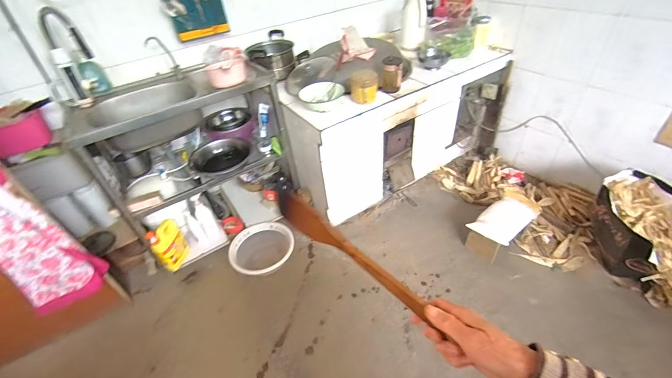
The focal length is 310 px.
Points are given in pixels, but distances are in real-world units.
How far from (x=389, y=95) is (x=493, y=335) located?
1.160 metres

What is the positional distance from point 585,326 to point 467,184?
832mm

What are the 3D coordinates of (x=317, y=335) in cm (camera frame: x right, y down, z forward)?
(-7.3, 58.9, 123.3)

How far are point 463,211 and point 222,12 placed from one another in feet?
5.131

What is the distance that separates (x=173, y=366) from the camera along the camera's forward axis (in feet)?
3.982

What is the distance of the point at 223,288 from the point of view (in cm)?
149.5

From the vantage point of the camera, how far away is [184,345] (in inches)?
50.11

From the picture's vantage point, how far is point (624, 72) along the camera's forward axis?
47.27 inches

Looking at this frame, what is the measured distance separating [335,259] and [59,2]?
144.7cm

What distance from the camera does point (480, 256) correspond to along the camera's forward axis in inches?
57.04

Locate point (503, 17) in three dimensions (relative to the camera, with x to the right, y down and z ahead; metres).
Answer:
(0.795, -0.814, 1.457)

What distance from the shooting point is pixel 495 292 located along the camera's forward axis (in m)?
1.386

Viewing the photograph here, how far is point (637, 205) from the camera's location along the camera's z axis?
1216mm

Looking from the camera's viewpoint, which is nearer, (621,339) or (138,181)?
(621,339)

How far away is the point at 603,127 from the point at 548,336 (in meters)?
0.959

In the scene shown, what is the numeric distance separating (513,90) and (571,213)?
69.7 centimetres

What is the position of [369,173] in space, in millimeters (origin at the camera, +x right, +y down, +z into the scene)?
(185, -83, 1684)

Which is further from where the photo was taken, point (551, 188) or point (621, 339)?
point (551, 188)

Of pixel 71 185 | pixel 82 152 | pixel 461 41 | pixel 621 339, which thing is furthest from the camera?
pixel 461 41

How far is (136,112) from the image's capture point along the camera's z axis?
4.288ft

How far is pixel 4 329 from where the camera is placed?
4.594ft

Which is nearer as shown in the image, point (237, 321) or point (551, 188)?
point (237, 321)

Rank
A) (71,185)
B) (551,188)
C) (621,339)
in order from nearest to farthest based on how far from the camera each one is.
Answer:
1. (621,339)
2. (71,185)
3. (551,188)
